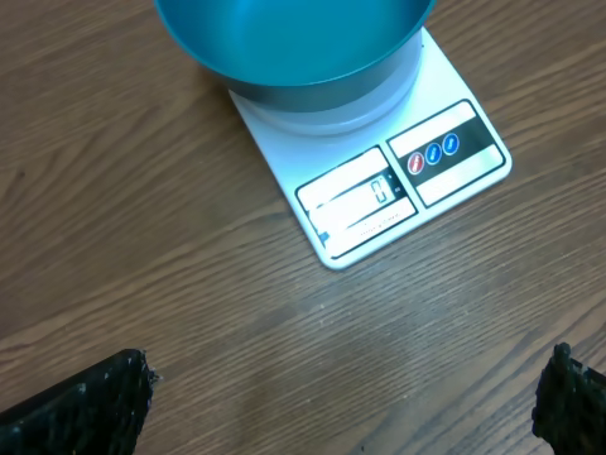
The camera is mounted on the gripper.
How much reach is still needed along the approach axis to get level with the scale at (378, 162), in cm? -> 20.4 cm in the pointing direction.
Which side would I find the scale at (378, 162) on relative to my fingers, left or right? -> Hmm, right.
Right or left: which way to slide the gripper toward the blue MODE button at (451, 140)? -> Going by the photo, right.
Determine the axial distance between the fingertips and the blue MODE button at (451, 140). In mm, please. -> That'd be 214 mm.
